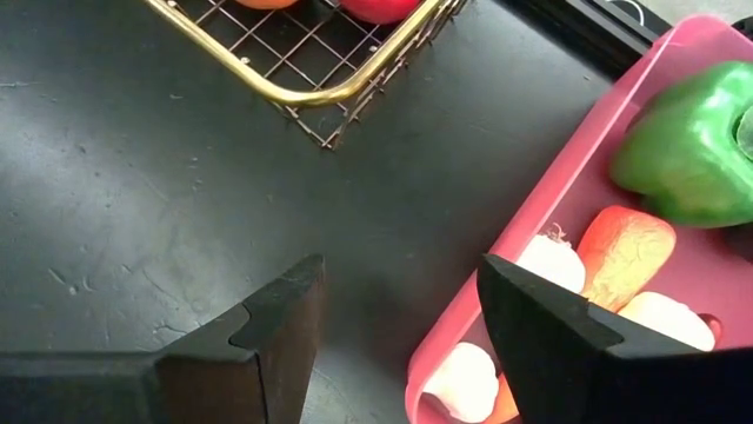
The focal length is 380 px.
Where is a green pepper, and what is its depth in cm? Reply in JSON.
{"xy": [684, 157], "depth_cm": 18.2}
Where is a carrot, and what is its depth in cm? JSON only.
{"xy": [626, 246], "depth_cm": 19.9}
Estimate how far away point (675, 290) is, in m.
0.231
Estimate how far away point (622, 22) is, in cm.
25.1
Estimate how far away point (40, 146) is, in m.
0.218
